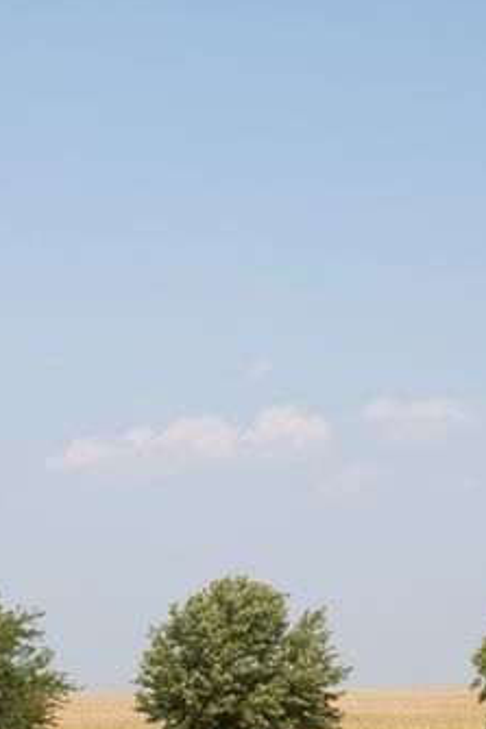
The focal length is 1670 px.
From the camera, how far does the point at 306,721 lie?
66.1 meters

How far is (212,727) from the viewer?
65.6 meters

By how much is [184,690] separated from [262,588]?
582 centimetres

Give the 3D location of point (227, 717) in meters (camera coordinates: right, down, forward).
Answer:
(-0.60, 13.67, 65.55)

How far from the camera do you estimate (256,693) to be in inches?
2565

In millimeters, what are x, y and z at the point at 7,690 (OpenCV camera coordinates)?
(-8813, 12224, 63024)

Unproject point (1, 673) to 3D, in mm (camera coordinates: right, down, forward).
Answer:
(-9098, 11625, 63266)

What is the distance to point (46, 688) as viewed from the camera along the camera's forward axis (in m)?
64.3

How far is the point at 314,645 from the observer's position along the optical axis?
6743 cm

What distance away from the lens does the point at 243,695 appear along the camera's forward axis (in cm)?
6532

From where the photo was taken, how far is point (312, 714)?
66377 mm

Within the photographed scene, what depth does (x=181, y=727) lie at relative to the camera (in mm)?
66098

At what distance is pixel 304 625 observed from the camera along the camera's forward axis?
67883 millimetres
